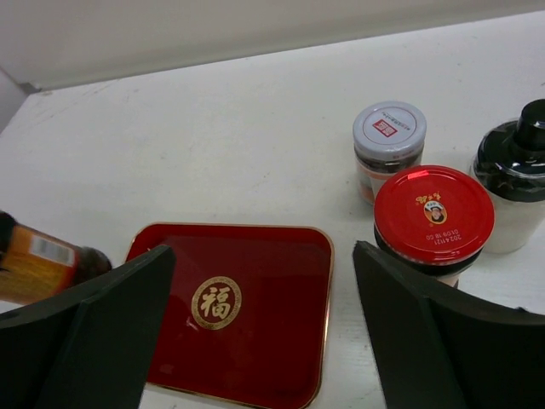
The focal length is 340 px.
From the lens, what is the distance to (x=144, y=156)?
50.3 cm

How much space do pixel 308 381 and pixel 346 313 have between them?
0.218 ft

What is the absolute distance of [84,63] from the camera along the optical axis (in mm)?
675

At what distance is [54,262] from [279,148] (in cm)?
28.1

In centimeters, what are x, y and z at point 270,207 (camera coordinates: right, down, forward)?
(-0.4, 0.0, 39.3)

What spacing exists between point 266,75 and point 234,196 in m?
0.23

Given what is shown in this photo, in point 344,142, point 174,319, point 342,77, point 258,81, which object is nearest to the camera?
point 174,319

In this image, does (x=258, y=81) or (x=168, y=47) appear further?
(x=168, y=47)

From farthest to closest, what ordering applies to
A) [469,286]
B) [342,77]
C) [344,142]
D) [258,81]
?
[258,81]
[342,77]
[344,142]
[469,286]

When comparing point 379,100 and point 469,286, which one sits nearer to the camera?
point 469,286

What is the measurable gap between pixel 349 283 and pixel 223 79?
39.8 centimetres

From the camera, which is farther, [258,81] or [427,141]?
[258,81]

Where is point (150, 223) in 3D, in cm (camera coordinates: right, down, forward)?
(-15.9, 2.1, 42.9)

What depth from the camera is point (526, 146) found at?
212 mm

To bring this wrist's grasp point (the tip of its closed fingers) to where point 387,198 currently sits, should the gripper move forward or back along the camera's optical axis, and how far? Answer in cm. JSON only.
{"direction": "forward", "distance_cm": 5.4}

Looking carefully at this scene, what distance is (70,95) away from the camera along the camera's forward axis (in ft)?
2.20

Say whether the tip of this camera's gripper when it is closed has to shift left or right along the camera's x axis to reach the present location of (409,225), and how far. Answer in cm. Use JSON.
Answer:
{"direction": "right", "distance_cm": 8.2}

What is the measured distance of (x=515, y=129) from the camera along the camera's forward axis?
0.707 ft

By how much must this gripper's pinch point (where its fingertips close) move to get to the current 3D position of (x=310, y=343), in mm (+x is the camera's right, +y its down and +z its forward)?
(38, 102, 149)

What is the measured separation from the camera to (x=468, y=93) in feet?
1.32

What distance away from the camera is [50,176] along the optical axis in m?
0.54

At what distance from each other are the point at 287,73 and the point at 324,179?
21.6 cm

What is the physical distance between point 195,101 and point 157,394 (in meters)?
0.42

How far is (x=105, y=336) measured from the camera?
0.296 ft

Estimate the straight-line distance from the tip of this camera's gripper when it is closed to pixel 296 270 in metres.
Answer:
0.20

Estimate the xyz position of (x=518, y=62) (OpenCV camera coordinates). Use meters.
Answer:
(0.300, -0.178, 0.407)

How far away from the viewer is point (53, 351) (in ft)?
0.23
